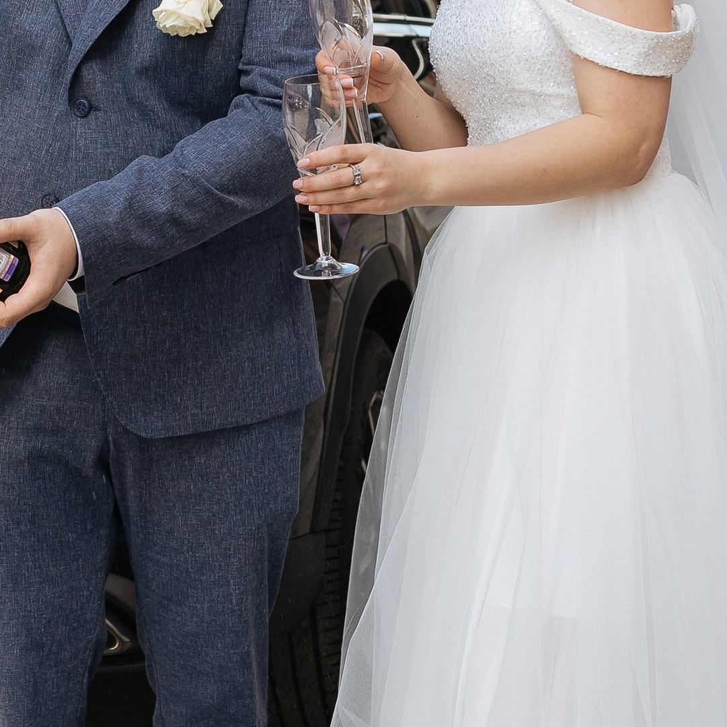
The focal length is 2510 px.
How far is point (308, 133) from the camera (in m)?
2.536
